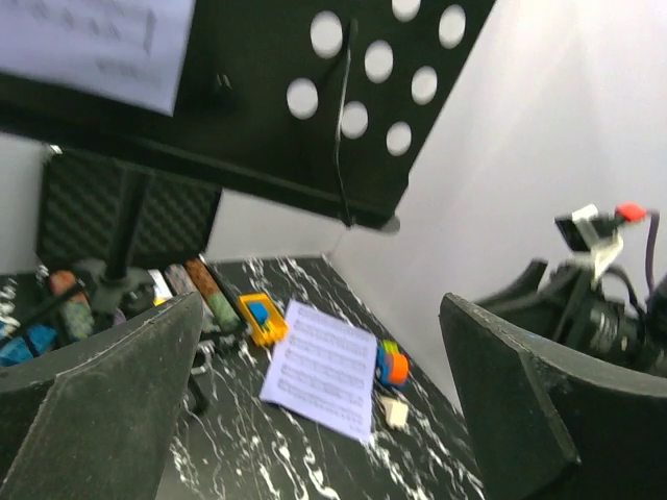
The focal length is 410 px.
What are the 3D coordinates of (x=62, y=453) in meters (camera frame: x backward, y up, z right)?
(-0.071, -0.035, -0.047)

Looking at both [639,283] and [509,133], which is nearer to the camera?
[639,283]

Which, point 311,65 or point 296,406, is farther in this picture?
point 296,406

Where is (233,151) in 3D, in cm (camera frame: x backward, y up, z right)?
(-27.7, 6.9, -6.2)

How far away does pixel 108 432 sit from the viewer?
0.087 m

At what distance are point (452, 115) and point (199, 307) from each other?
0.852 m

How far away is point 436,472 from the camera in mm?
714

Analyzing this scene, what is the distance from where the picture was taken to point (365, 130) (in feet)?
1.007

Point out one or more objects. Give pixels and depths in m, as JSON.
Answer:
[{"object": "loose page", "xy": [318, 370], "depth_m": 0.790}]

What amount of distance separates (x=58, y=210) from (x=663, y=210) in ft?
3.046

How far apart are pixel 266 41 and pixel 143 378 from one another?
221 mm

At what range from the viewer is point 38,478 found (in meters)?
0.068

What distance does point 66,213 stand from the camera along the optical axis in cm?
63.5

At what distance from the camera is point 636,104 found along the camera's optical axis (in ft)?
2.062

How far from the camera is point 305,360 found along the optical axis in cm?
79.3

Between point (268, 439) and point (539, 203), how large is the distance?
2.062 ft

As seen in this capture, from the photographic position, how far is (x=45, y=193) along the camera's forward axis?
0.597m
